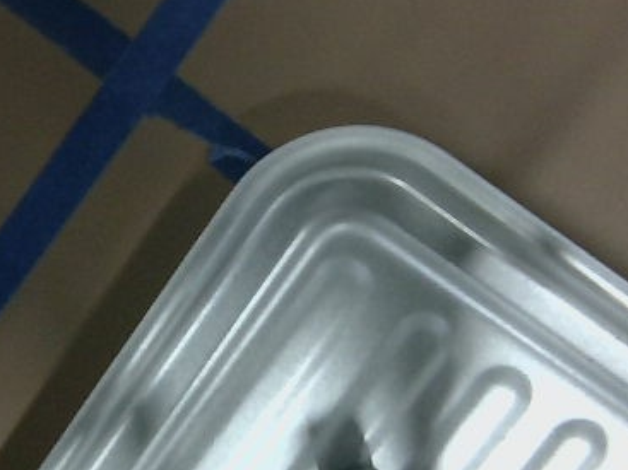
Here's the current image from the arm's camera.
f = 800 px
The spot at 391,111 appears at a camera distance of 6.4 inches.
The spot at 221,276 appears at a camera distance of 6.3 inches.
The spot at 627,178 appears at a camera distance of 6.6 inches.
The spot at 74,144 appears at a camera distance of 6.2 inches.
